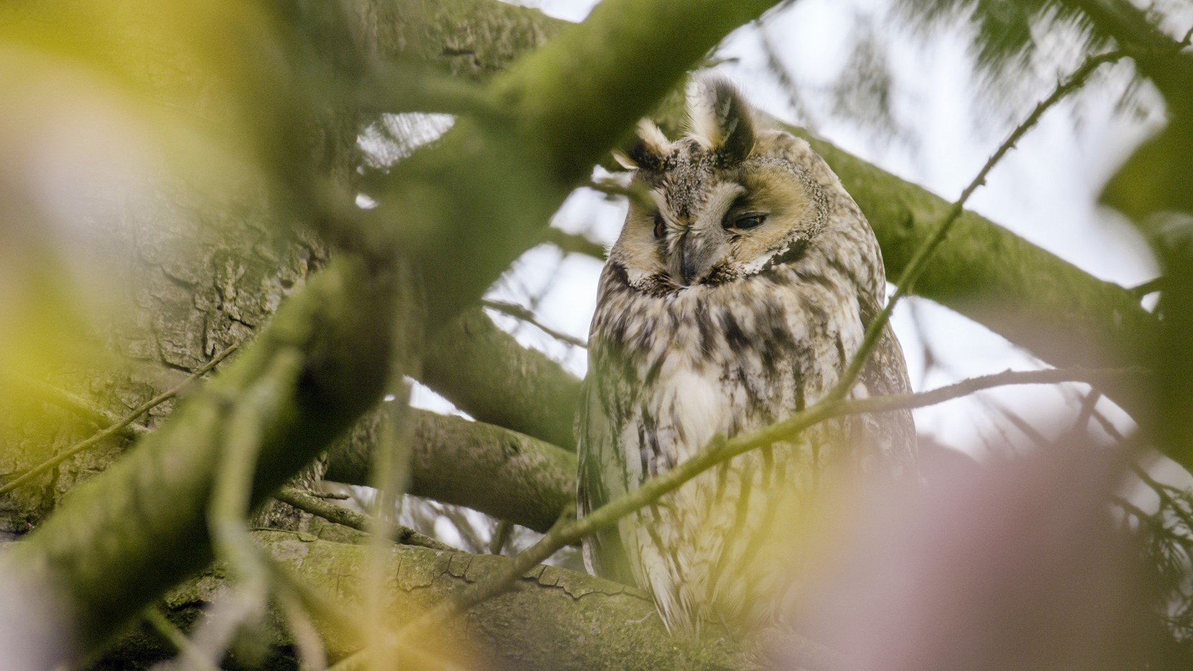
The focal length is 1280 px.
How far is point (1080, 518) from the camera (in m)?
0.749
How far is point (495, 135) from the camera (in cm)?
69.6
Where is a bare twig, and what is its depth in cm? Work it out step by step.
Location: (952, 216)
Edge pixels: (828, 397), (1107, 51)
Apparent size = √((1107 − 828)² + (397 − 51)²) = 444 px
True size ≈ 24.5 cm
Depth = focal length × true size / apparent size = 1280 × 24.5 / 444 = 70.6 cm
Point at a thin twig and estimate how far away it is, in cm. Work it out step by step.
Location: (742, 447)
Edge pixels: (420, 620), (1136, 369)
Apparent size = √((1136 − 420)² + (620 − 369)²) = 759 px
True size ≈ 41.1 cm
Depth = focal length × true size / apparent size = 1280 × 41.1 / 759 = 69.3 cm
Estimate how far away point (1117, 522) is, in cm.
74.6
